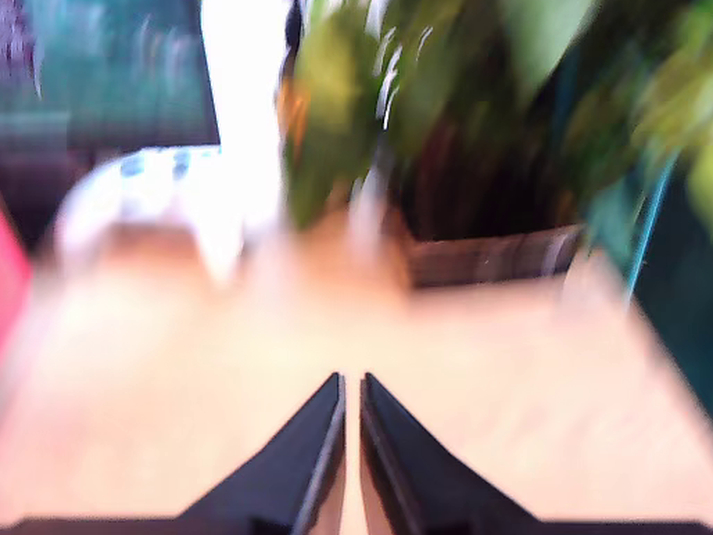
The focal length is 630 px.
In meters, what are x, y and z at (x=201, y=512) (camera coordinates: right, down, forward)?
(-0.019, 0.031, 0.079)

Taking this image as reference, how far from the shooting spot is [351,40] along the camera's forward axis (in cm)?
40.5

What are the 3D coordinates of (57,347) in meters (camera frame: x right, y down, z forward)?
(-0.227, 0.061, 0.477)

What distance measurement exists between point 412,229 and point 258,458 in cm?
40.7

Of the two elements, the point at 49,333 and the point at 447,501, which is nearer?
the point at 447,501

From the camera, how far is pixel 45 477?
0.389 m

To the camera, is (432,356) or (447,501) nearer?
(447,501)

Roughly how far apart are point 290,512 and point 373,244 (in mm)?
481

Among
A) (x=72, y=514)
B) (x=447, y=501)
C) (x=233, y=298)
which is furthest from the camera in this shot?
(x=233, y=298)

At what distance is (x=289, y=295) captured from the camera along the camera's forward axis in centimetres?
50.9

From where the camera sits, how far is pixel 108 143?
405 millimetres

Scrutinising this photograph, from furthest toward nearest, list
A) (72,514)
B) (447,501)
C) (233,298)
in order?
(233,298), (72,514), (447,501)

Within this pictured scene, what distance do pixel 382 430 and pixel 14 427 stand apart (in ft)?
1.313

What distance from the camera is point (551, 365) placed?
0.439 m

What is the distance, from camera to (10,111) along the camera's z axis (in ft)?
1.291

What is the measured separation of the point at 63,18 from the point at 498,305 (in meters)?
0.352

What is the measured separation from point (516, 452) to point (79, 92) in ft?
1.135

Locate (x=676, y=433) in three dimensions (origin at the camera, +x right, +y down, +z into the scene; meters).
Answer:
(0.194, 0.101, 0.392)

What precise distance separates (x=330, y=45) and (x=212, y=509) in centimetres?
37.2

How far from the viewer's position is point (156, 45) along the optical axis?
36.7 cm

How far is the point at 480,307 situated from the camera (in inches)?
19.19

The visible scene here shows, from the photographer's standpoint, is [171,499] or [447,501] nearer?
[447,501]

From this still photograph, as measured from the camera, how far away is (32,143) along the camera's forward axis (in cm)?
40.6
